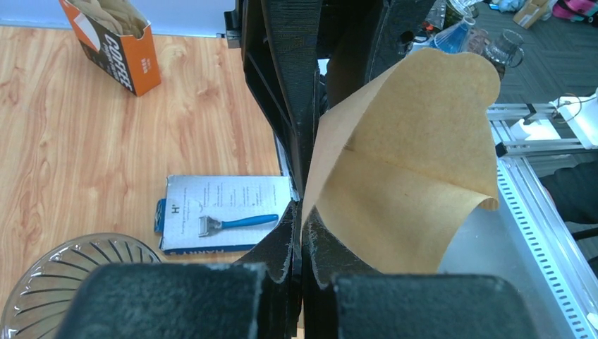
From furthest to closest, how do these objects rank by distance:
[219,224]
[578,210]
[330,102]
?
[578,210] → [219,224] → [330,102]

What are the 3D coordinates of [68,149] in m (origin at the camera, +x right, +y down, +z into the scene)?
(-0.376, -0.036, 0.479)

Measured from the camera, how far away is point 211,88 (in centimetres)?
60.2

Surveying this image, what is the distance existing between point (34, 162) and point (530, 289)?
86.5 centimetres

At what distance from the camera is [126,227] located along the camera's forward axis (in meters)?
0.446

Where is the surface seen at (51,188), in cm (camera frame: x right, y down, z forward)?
(-37.4, 2.5, 44.6)

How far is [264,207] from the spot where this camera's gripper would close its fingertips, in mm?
337

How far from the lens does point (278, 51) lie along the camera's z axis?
0.370ft

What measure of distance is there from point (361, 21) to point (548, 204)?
0.756m

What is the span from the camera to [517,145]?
2.293 feet

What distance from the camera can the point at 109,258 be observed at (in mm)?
269

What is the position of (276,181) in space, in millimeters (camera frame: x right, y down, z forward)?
(-46, 16, 502)

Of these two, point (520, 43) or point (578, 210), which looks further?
point (520, 43)

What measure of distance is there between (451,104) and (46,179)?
21.79 inches

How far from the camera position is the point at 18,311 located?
22.3 centimetres

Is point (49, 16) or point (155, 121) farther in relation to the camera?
point (49, 16)

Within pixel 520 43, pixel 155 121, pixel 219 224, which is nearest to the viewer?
pixel 219 224

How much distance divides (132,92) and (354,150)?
54.1 centimetres

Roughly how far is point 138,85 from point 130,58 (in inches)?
2.37

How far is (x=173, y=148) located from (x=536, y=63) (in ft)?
10.338

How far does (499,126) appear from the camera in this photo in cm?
74.6

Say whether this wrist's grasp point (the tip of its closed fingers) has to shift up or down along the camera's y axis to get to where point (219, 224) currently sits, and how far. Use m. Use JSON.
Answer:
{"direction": "down", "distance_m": 0.060}

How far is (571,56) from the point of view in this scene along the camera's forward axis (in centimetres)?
279.1

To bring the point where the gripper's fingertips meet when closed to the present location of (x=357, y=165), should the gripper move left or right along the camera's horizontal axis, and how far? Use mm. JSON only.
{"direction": "right", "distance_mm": 26}

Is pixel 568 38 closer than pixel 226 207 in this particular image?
No

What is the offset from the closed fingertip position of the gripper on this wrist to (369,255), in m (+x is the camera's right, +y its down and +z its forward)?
(0.029, 0.018, -0.018)

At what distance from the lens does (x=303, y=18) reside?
0.107 m
